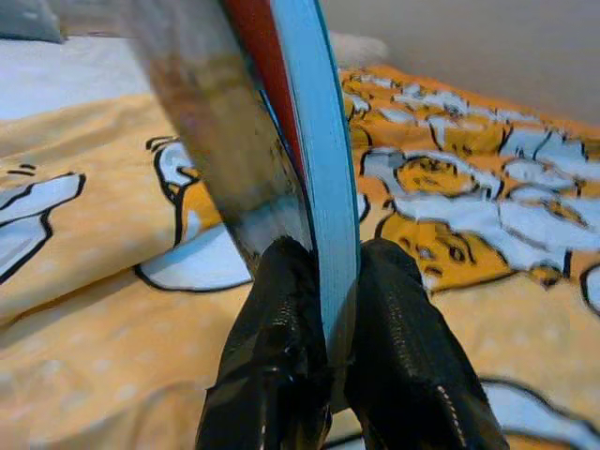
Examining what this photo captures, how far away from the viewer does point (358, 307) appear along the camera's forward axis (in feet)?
0.228

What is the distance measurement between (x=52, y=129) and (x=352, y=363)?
49.6 centimetres

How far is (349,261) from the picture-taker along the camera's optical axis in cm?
7.0

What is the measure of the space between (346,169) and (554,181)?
632 mm

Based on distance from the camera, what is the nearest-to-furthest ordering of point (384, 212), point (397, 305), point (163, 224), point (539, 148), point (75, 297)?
1. point (397, 305)
2. point (75, 297)
3. point (163, 224)
4. point (384, 212)
5. point (539, 148)

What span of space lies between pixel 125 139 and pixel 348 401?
447 mm

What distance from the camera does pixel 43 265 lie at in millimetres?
261

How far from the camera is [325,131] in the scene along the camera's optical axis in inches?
2.60

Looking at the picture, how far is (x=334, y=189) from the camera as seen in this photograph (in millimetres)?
67

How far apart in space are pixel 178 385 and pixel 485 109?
97.6 cm

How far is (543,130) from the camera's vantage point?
702 millimetres

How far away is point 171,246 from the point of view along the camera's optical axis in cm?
31.3

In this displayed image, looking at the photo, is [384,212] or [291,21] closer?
[291,21]

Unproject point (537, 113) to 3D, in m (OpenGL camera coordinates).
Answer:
(0.623, 0.284, -0.994)

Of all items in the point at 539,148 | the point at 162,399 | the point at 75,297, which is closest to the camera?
the point at 162,399

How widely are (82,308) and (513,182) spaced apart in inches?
21.72

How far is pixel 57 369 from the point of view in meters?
0.223

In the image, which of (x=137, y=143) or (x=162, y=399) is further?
(x=137, y=143)

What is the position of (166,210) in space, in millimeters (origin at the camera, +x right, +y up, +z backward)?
(-115, 10, -329)

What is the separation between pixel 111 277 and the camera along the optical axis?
0.947 ft

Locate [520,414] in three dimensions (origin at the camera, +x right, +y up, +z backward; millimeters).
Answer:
(127, -110, -218)

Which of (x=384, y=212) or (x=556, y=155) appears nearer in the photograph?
(x=384, y=212)

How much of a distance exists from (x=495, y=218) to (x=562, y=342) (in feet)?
0.593
